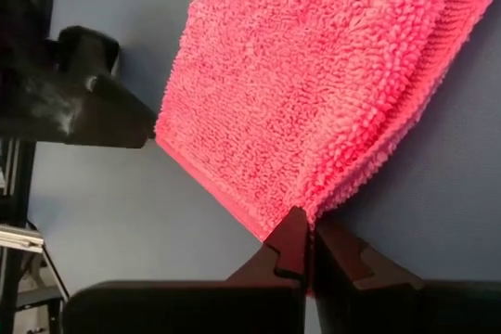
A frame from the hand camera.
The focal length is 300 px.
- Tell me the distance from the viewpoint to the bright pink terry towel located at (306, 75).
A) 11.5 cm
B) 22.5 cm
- A
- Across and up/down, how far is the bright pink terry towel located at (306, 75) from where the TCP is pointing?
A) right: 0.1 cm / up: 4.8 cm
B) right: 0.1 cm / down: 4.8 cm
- A
